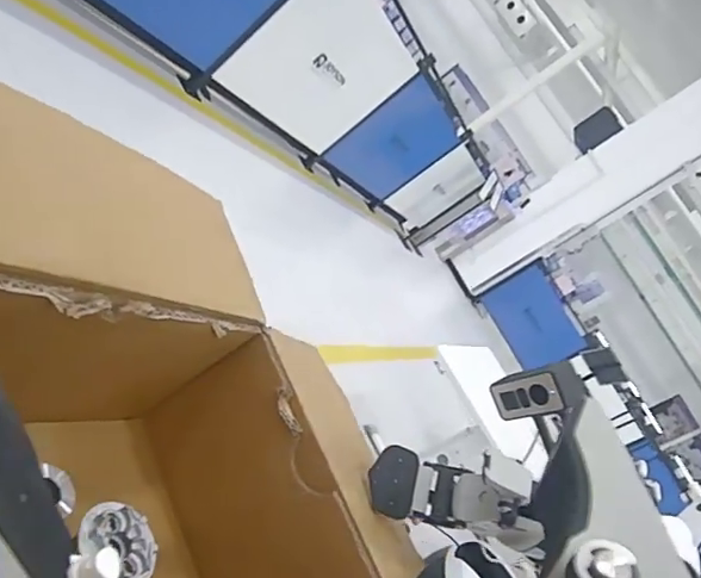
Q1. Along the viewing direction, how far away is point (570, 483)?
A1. 0.100 meters

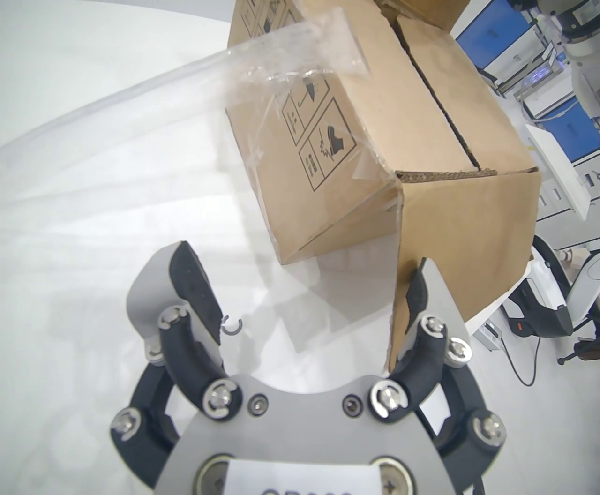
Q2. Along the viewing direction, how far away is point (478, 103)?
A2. 0.218 meters

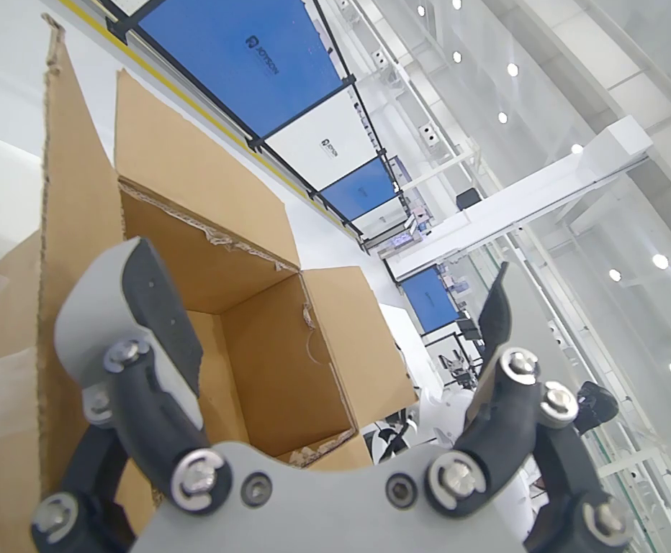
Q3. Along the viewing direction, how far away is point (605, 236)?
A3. 6.170 meters

